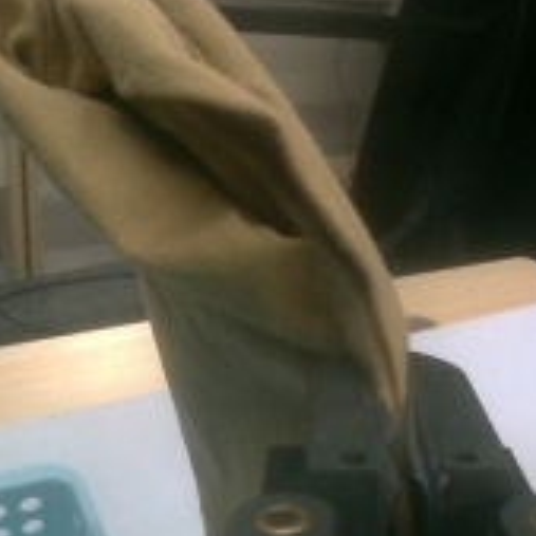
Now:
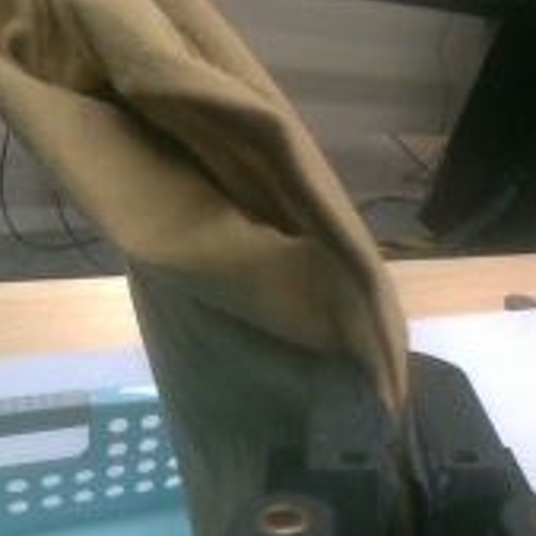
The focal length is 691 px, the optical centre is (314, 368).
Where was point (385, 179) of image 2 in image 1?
hidden
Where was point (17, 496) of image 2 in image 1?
out of view
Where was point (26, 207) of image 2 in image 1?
out of view
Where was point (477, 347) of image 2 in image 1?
hidden
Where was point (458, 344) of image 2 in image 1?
hidden
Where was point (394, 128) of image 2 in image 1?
hidden
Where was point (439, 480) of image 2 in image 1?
on the gripper
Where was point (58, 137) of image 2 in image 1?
moved
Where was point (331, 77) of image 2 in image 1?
hidden
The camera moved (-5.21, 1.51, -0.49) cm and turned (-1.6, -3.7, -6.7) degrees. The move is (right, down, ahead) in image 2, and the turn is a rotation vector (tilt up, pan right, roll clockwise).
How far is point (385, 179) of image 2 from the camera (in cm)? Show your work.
Same point in image 1: hidden, so can't triangulate
Estimated depth ~ 214.1 cm
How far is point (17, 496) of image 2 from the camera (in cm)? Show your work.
Same point in image 1: out of view, so can't triangulate
Estimated depth ~ 32.0 cm
